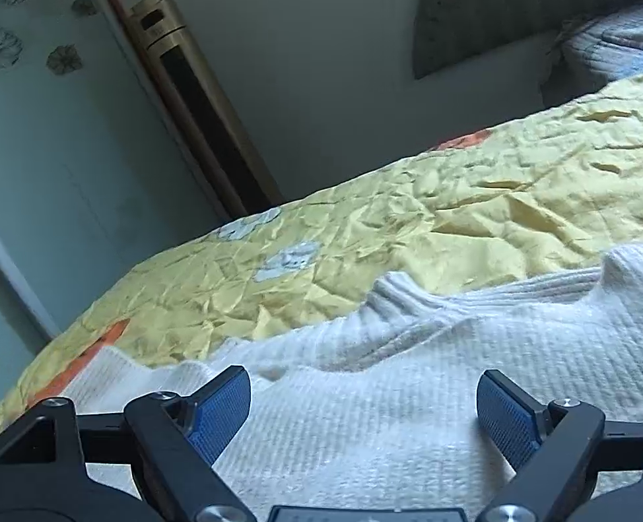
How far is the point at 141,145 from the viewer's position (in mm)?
1401

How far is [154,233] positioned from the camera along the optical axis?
1363mm

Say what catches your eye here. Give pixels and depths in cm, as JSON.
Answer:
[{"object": "white sweater", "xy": [558, 348], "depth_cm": 14.4}, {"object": "yellow quilt", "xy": [506, 200], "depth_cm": 34.3}]

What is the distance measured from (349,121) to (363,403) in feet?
4.285

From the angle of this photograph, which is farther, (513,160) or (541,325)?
(513,160)

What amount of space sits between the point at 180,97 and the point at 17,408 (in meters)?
0.986

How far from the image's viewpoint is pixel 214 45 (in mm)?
1385

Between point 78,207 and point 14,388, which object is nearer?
point 14,388

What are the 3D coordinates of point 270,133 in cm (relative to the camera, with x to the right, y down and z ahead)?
(-16.1, -39.1, 147.9)

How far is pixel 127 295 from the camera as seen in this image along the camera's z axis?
66.5 cm

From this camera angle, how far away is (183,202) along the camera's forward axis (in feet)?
4.925

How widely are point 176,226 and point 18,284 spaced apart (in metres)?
0.592

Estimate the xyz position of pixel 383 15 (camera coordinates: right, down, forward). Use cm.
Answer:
(16.0, -67.3, 122.2)

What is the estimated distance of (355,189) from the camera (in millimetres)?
571

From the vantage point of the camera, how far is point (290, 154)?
1493mm

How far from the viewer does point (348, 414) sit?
17.2cm

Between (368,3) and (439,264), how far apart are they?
1.146m

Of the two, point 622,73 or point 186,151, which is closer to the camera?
point 622,73
